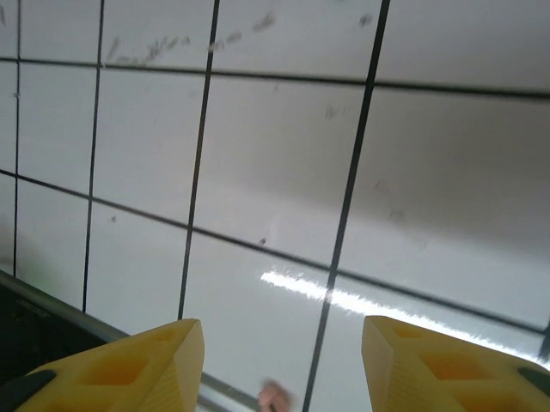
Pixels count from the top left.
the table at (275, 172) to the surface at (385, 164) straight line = 6.1cm
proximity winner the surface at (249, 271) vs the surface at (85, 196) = The surface at (249, 271)
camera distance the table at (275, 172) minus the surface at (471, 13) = 4.8cm
